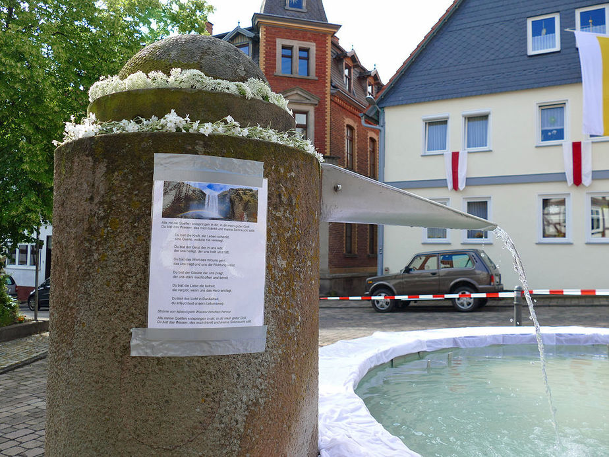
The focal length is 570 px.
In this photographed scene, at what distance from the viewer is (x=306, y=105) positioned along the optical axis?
24953 millimetres

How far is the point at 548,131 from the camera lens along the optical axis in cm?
1911

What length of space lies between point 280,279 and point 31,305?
2164cm

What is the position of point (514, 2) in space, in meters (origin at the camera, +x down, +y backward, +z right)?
(-8.00, -20.11, 7.45)

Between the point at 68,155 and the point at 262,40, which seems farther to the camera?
the point at 262,40

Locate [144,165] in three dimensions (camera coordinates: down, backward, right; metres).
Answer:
(-0.27, -2.47, -0.70)

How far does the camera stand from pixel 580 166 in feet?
59.5

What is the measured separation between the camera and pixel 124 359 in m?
2.43

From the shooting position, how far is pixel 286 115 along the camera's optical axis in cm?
300

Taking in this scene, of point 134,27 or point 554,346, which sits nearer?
point 554,346

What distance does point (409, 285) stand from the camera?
54.4 feet

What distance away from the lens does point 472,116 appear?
2038cm

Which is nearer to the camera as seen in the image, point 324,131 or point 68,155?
point 68,155

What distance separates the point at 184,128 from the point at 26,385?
4.97 metres

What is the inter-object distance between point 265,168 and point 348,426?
193 centimetres

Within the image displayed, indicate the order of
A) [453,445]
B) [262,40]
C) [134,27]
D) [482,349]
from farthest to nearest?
[262,40] → [134,27] → [482,349] → [453,445]

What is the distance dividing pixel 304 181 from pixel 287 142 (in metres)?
0.21

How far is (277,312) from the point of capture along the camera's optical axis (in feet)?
8.73

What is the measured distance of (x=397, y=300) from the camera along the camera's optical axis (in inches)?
655

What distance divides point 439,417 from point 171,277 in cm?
330

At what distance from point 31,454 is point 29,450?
0.33 feet

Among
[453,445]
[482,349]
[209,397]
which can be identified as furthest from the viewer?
[482,349]

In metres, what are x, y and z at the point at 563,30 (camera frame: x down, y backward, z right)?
(-6.69, -19.09, 8.72)
